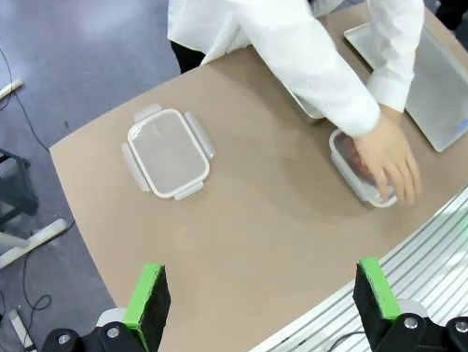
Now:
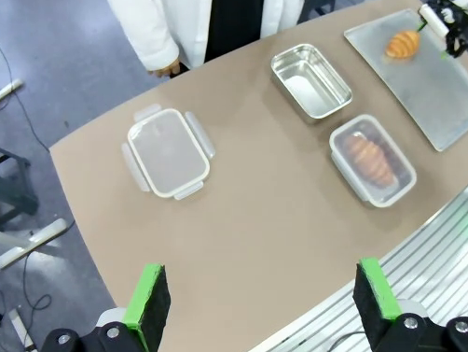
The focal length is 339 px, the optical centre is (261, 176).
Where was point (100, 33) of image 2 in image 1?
[100, 33]
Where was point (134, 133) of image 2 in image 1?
[134, 133]
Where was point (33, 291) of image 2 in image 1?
[32, 291]
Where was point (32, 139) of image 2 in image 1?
[32, 139]
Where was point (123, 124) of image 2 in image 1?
[123, 124]
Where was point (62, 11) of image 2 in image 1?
[62, 12]
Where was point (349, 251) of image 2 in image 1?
[348, 251]
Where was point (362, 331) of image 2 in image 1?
[362, 331]
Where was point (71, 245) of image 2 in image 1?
[71, 245]
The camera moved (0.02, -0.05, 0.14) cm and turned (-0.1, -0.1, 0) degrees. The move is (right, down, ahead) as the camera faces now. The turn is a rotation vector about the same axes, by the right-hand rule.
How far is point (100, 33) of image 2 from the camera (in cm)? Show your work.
Same point in image 1: (100, 33)
Lens distortion: too large to triangulate
Depth by eye ≈ 180.7 cm
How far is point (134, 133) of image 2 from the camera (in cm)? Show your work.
Same point in image 1: (134, 133)
Lens distortion: too large to triangulate
Depth by eye ≈ 70.3 cm
